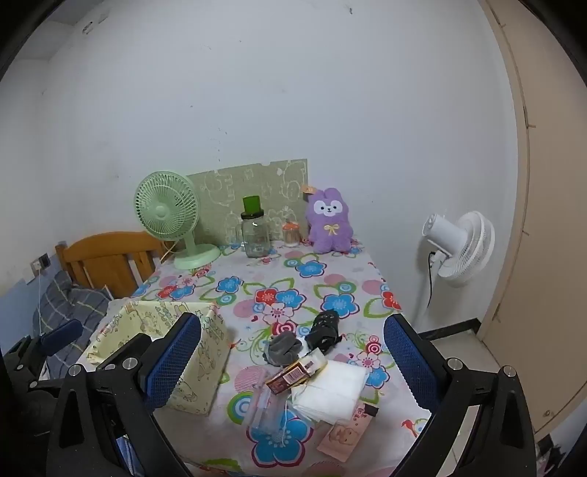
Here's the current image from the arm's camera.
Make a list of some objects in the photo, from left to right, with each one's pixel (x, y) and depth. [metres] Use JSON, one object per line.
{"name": "green desk fan", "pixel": [166, 203], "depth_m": 0.547}
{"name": "glass jar", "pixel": [254, 227], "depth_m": 0.671}
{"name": "white cloth", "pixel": [260, 299], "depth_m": 0.500}
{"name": "clear plastic bag", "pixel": [264, 414], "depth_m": 0.227}
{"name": "gray sock", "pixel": [283, 349], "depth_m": 0.300}
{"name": "purple plush toy", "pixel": [327, 213], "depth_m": 0.681}
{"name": "white cloth", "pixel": [331, 396], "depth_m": 0.221}
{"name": "white fan", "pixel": [465, 247], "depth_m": 0.589}

